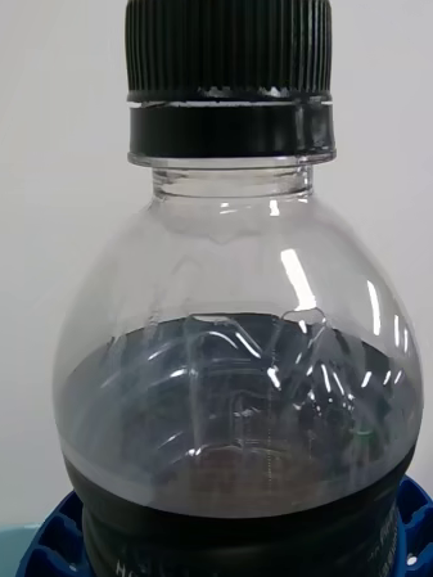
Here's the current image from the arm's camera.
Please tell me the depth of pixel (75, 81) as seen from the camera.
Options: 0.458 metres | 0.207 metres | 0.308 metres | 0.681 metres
0.308 metres
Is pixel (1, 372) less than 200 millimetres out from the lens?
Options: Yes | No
No
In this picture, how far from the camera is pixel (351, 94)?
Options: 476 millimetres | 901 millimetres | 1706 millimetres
476 millimetres
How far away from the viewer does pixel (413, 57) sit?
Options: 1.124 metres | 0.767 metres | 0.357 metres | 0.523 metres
0.523 metres
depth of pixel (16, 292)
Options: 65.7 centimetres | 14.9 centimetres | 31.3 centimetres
31.3 centimetres
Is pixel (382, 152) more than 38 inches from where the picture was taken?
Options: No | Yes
No
